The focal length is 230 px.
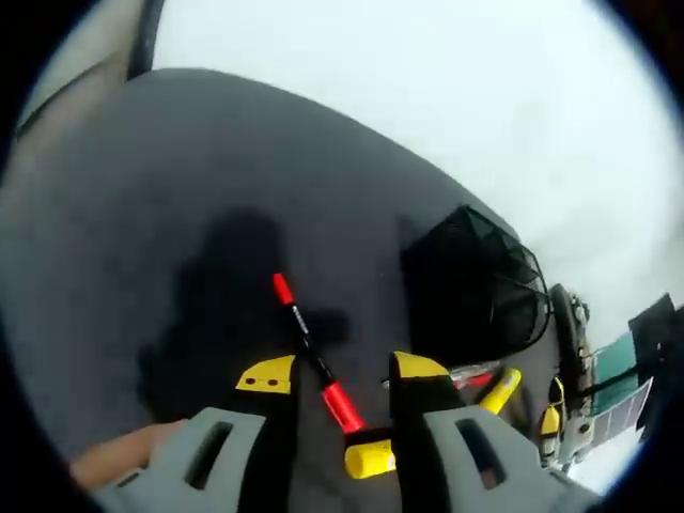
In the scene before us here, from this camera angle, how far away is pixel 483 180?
494 millimetres

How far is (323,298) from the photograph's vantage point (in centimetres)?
18.4

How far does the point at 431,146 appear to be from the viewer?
446 mm

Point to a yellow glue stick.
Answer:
[368,460]

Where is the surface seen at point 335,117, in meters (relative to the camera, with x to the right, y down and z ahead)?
(-0.025, -0.271, 0.376)

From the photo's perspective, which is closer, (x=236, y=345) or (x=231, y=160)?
(x=236, y=345)

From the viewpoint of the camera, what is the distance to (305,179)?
247 millimetres

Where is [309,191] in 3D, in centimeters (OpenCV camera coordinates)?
(-4.2, -7.2, 23.8)

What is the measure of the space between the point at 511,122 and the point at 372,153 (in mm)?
354

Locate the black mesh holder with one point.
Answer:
(469, 283)

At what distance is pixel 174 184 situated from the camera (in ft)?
0.530

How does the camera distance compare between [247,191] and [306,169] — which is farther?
[306,169]

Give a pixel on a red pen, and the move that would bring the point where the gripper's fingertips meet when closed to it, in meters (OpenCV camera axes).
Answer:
(469, 378), offset (0.142, 0.089, 0.081)

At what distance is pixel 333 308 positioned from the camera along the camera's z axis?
0.606ft

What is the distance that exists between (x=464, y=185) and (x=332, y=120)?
1.226ft

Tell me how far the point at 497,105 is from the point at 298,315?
0.537m

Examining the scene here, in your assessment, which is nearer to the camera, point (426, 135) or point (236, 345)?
point (236, 345)

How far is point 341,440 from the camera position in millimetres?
129

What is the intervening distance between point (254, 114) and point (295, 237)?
227 mm

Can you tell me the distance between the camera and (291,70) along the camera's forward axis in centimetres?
31.8
